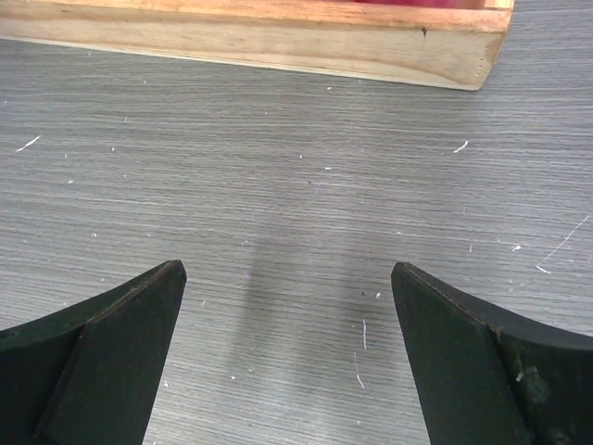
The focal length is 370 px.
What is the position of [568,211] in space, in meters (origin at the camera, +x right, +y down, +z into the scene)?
(0.166, -0.009, 0.216)

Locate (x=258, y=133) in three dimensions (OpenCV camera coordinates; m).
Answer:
(-0.025, -0.069, 0.268)

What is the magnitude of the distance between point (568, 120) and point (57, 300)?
1.207 feet

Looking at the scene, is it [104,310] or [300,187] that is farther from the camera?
[300,187]

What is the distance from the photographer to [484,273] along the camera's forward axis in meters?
0.216

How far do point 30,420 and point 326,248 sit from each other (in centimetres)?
18.5

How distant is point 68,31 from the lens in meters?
0.304

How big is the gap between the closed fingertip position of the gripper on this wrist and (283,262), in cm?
8.9

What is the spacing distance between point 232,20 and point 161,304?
0.661 ft

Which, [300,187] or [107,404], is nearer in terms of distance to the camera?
[107,404]

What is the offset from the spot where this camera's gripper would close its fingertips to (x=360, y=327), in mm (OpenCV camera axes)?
(44, 43, 70)

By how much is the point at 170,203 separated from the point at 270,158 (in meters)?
0.080

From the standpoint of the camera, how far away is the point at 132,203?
0.889 ft

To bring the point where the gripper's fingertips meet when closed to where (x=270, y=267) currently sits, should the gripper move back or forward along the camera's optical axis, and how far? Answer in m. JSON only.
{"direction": "forward", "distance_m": 0.090}

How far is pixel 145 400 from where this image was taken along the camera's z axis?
0.115 metres

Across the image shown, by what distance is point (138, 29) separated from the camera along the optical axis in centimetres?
27.7

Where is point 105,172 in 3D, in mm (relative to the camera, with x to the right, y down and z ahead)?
(-146, -42, 283)

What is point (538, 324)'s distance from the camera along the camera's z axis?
3.27 inches

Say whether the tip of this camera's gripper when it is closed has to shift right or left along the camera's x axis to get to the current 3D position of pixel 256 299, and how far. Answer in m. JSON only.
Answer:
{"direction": "left", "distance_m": 0.021}

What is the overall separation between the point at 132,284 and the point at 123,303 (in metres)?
0.018

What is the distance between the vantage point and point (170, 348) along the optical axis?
236 mm

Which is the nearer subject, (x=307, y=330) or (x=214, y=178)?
(x=307, y=330)

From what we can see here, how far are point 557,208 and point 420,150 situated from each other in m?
0.088

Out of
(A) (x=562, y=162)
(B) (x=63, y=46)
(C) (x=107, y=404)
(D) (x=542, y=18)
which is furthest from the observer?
(B) (x=63, y=46)

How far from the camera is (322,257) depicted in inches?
9.25

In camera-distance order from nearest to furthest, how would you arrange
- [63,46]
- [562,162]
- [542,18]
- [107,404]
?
1. [107,404]
2. [562,162]
3. [542,18]
4. [63,46]

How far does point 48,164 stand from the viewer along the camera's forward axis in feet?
0.967
